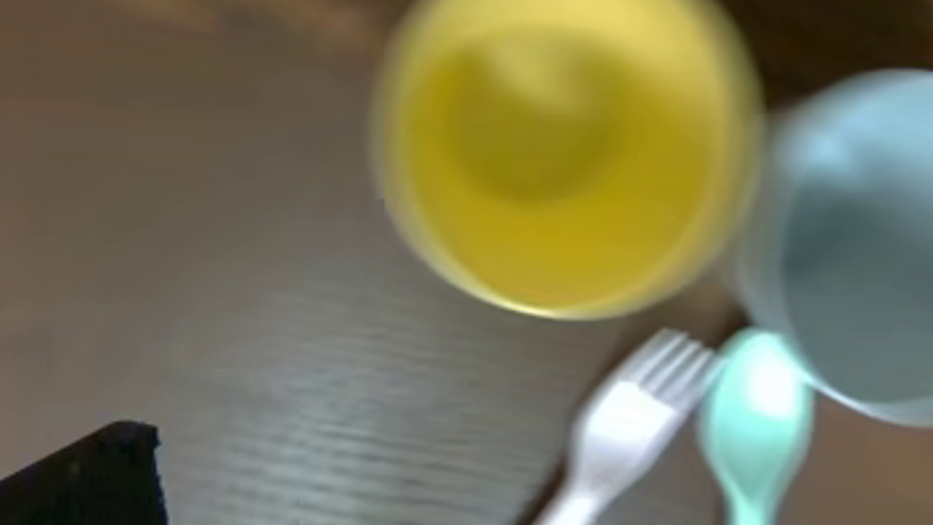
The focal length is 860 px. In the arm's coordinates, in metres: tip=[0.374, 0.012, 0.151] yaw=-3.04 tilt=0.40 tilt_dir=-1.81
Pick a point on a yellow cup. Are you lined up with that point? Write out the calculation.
Yellow cup: pixel (568, 91)
Going straight down, the gripper lands at: (499, 303)
Gap right in the picture ~ 0.026 m
Gap up in the picture ~ 0.045 m
Picture right, in the arm's axes = (cos(yaw), sin(yaw)) = (cos(-3.04), sin(-3.04)) = (-0.995, -0.101)
Picture up, in the arm's axes = (-sin(yaw), cos(yaw)) = (0.101, -0.995)
Move = gap right * picture right + gap up * picture up = 0.026 * (-0.995, -0.101) + 0.045 * (0.101, -0.995) = (-0.021, -0.047) m
Goal = tip + move = (0.374, 0.012) + (-0.021, -0.047) = (0.353, -0.035) m
Length of the move = sqrt((-0.021)**2 + (-0.047)**2) = 0.051 m
Lined up (within 0.02 m)? 0.051 >= 0.02, so no
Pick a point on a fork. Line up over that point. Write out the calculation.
Fork: pixel (640, 407)
Going straight down, the gripper lands at: (499, 303)
Gap right in the picture ~ 0.050 m
Gap up in the picture ~ -0.052 m
Picture right, in the arm's axes = (cos(yaw), sin(yaw)) = (cos(-3.04), sin(-3.04)) = (-0.995, -0.101)
Picture up, in the arm's axes = (-sin(yaw), cos(yaw)) = (0.101, -0.995)
Move = gap right * picture right + gap up * picture up = 0.050 * (-0.995, -0.101) + (-0.052) * (0.101, -0.995) = (-0.055, 0.047) m
Goal = tip + move = (0.374, 0.012) + (-0.055, 0.047) = (0.319, 0.059) m
Length of the move = sqrt((-0.055)**2 + 0.047**2) = 0.072 m
Lined up already (within 0.02 m)? 0.072 >= 0.02, so no
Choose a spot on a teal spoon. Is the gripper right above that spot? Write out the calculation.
Teal spoon: pixel (756, 409)
Going straight down, the gripper lands at: (499, 303)
Gap right in the picture ~ 0.086 m
Gap up in the picture ~ -0.054 m
Picture right, in the arm's axes = (cos(yaw), sin(yaw)) = (cos(-3.04), sin(-3.04)) = (-0.995, -0.101)
Picture up, in the arm's axes = (-sin(yaw), cos(yaw)) = (0.101, -0.995)
Move = gap right * picture right + gap up * picture up = 0.086 * (-0.995, -0.101) + (-0.054) * (0.101, -0.995) = (-0.091, 0.045) m
Goal = tip + move = (0.374, 0.012) + (-0.091, 0.045) = (0.283, 0.057) m
Length of the move = sqrt((-0.091)**2 + 0.045**2) = 0.102 m
Lined up (within 0.02 m)? 0.102 >= 0.02, so no
